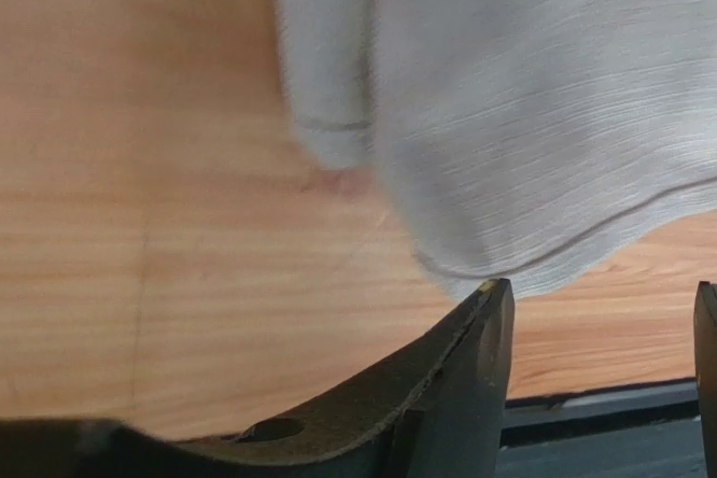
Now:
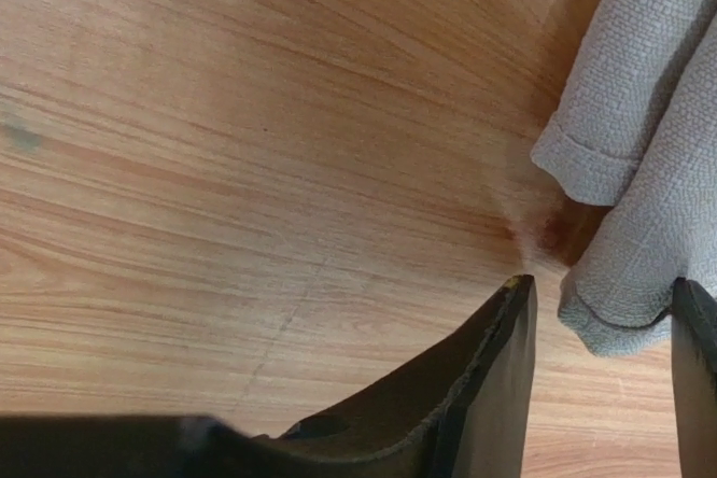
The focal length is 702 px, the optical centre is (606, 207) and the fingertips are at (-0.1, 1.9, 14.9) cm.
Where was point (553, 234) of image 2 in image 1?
[345, 181]
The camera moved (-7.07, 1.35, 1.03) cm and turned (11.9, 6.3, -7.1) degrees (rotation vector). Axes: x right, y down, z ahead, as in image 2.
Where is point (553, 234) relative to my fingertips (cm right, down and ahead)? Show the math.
Match in image 1: (345, 181)
Lens distortion: small
Without the rotation = (345, 181) rotated by (-11.9, -6.3, 7.1) degrees = (246, 291)
Shift in x = 246 - 553 = -307 px
Pixels from centre = 246 - 606 = -360 px
Depth = (focal length · move right - pixels from centre · move ahead) / shift = (702 · (-7.07) - (-360) · 1.03) / (-307) = (-4963.14 - (-370.8)) / (-307) = -4592.34 / (-307) = 15.0 cm
Right of the camera = (x - centre x) · depth / focal length = (553 - 606) · 15.0 / 702 = -1.1 cm
Down from the camera = (y - centre y) · depth / focal length = (234 - 207) · 15.0 / 702 = 0.6 cm
Offset = (right, down, depth) - fingertips = (-1.1, 0.6, 15.0) - (-0.1, 1.9, 14.9) = (-1.0, -1.3, 0.1) cm
Is that point where the fingertips would close? maybe
